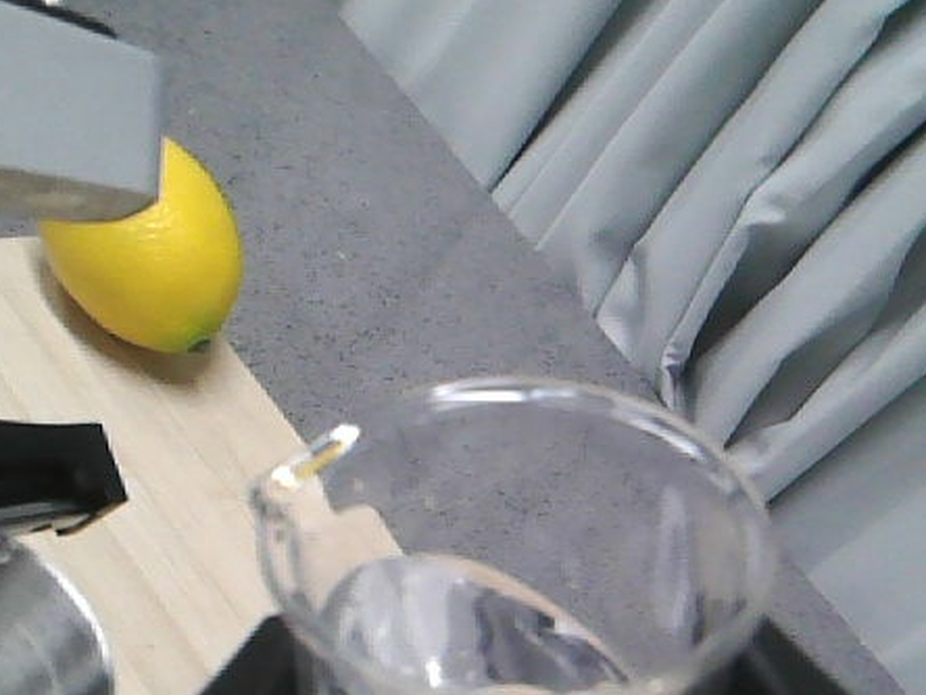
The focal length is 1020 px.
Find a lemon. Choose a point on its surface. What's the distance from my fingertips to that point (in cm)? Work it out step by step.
Where the fingertips would meet: at (517, 682), depth ~ 11.7 cm
Lemon: at (155, 272), depth ~ 34.6 cm
Ahead = object depth - fingertip depth = 34.6 - 11.7 = 22.9 cm
Right of the fingertips ~ -12.1 cm
Down from the fingertips ~ -7.7 cm
Straight-line distance = sqrt(ahead**2 + right**2 + down**2) = sqrt(22.9**2 + (-12.1)**2 + (-7.7)**2) = 27.0 cm
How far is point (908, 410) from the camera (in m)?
0.63
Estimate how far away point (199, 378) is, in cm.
39.4
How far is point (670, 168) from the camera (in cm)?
66.3
